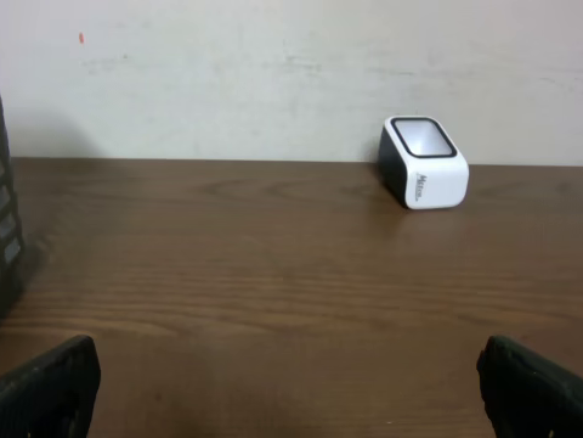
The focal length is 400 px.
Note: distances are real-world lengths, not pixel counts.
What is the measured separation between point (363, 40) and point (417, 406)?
1.497 ft

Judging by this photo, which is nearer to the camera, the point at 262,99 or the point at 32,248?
the point at 32,248

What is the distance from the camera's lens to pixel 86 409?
9.3 centimetres

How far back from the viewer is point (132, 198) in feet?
1.58

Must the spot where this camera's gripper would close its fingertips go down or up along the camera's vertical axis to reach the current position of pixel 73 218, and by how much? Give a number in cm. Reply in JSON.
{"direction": "up", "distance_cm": 3.5}

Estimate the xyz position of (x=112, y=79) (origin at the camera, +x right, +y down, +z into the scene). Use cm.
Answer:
(-24.1, -18.7, 52.5)

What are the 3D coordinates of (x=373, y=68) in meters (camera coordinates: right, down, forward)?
(0.115, -0.212, 0.558)

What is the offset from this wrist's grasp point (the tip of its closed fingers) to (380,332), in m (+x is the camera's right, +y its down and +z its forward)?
(0.076, 0.061, 0.234)

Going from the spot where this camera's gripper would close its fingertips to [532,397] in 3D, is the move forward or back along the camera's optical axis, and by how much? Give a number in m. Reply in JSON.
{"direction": "back", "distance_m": 0.023}

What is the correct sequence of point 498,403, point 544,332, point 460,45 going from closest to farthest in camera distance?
1. point 498,403
2. point 544,332
3. point 460,45

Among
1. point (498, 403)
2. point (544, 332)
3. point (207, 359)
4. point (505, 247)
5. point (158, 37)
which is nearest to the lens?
point (498, 403)

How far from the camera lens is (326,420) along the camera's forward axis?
261mm

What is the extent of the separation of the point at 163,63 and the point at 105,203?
203 mm

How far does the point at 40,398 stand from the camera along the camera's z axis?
3.02 inches

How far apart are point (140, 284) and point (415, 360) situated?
24.5 centimetres

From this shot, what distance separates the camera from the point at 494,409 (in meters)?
0.09

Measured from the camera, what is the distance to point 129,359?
0.944ft

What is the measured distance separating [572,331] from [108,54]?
60.1 centimetres

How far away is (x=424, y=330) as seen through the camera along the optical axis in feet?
1.10

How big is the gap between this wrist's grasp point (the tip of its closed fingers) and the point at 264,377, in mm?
206

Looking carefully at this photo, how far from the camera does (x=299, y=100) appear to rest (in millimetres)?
569

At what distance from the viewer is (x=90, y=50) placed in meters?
0.50

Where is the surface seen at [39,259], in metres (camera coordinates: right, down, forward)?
(-0.243, 0.039, 0.374)

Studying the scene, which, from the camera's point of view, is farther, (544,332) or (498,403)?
(544,332)

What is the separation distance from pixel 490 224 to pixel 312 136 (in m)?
0.27

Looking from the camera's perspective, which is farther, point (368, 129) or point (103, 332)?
point (368, 129)

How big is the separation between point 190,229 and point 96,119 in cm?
24.8
